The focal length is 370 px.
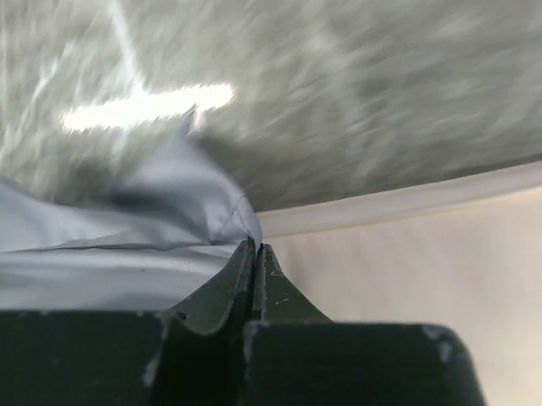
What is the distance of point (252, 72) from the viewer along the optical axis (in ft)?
0.701

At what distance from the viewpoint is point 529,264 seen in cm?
23.0

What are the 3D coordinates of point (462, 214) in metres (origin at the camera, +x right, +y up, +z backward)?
(0.125, -0.007, -0.235)

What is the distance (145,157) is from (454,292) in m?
0.214

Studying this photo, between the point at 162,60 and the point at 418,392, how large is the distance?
0.725 ft

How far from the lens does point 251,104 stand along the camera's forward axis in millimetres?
218

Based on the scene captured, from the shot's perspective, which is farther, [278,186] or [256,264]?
[278,186]

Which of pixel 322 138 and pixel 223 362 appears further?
pixel 322 138

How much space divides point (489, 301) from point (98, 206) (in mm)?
257

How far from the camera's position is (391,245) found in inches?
9.31

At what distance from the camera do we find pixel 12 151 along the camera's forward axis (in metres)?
0.227

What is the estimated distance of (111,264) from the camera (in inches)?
8.74

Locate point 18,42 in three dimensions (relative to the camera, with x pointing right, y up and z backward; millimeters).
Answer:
(-146, 93, -210)

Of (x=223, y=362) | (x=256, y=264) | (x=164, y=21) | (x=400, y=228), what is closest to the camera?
(x=223, y=362)

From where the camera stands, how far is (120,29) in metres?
0.208

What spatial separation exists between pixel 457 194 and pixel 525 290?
76mm

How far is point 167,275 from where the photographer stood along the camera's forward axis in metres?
0.218

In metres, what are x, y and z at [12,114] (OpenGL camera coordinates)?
(-0.158, 0.054, -0.221)

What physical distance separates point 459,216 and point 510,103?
0.243 ft

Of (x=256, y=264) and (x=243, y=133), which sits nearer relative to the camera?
(x=256, y=264)

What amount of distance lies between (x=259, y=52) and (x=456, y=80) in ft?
0.385

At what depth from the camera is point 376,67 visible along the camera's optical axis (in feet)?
0.696

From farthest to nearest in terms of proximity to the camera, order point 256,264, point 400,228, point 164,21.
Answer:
point 400,228 > point 164,21 > point 256,264
